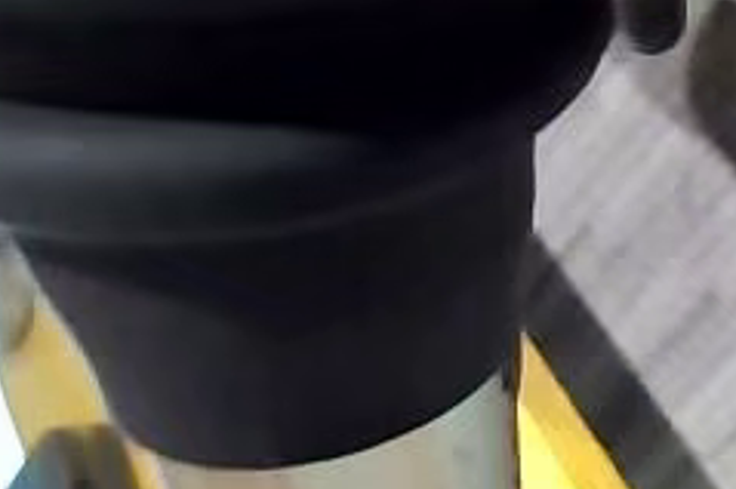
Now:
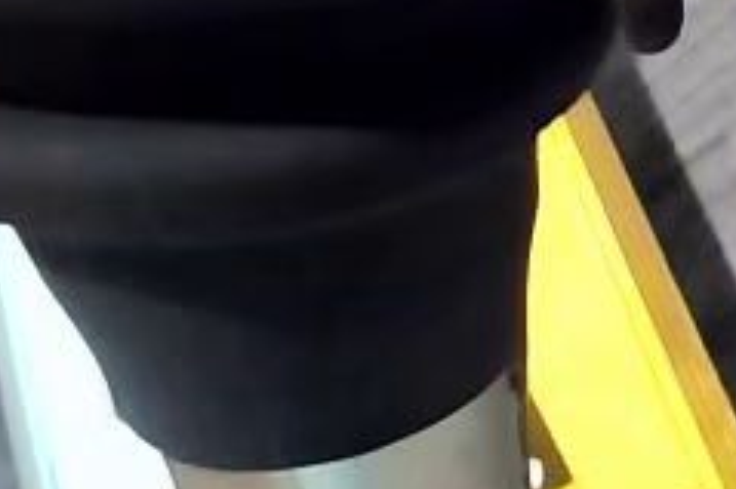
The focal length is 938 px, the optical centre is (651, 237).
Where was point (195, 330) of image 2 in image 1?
on the gripper
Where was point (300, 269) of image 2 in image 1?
on the gripper
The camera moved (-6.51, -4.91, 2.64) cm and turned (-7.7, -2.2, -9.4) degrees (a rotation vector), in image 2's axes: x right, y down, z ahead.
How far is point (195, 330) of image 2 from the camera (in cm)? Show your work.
Same point in image 1: it moves with the camera, so can't triangulate
Depth ≈ 5.2 cm
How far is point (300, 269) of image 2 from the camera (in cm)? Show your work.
Same point in image 1: it moves with the camera, so can't triangulate
Depth ≈ 5.1 cm
